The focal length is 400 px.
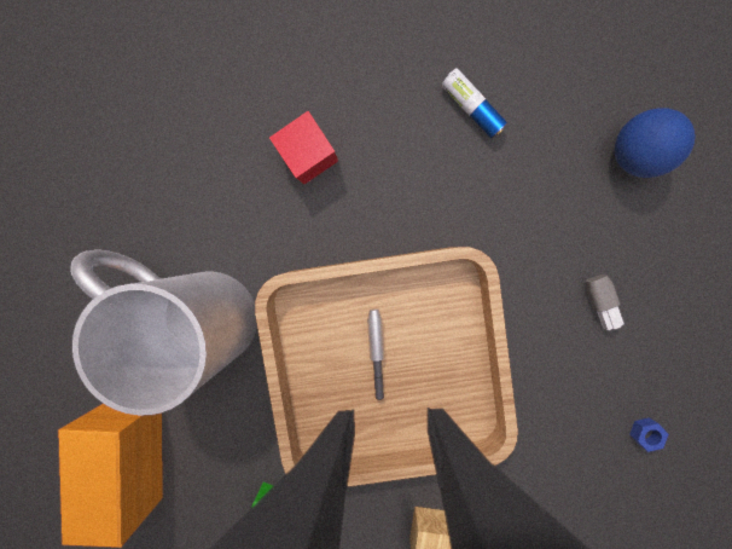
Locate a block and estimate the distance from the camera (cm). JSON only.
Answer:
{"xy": [430, 539], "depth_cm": 27.5}

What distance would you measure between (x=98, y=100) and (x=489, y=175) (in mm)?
281

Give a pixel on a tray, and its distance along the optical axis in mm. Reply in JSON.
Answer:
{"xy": [418, 363], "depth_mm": 290}

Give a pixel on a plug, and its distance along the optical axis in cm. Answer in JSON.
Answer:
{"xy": [376, 350], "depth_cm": 27.9}

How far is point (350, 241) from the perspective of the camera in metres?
0.287

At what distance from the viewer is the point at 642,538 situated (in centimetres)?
29.9

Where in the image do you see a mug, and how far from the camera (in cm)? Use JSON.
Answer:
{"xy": [154, 334], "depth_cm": 27.3}

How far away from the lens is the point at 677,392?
0.950ft

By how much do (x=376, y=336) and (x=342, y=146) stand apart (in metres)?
0.136

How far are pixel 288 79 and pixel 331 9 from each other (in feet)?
0.182

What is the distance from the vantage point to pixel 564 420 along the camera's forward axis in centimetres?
29.3

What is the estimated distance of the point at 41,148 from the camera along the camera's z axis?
287 millimetres

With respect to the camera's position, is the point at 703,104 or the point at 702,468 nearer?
the point at 703,104

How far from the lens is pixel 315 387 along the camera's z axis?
11.53 inches

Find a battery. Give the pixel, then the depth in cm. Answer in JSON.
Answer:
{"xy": [474, 103], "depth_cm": 26.4}

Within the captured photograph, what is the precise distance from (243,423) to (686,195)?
0.364 meters

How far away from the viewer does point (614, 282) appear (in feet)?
0.933

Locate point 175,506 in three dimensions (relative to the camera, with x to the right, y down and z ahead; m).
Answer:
(-0.146, 0.178, 0.306)

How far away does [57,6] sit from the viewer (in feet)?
0.917

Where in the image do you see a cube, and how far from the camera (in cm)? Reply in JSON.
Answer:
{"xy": [305, 148], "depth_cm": 25.3}

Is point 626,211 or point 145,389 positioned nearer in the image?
point 145,389

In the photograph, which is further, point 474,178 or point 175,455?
point 175,455

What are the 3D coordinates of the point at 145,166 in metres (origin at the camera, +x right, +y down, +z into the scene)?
(-0.157, -0.077, 0.286)
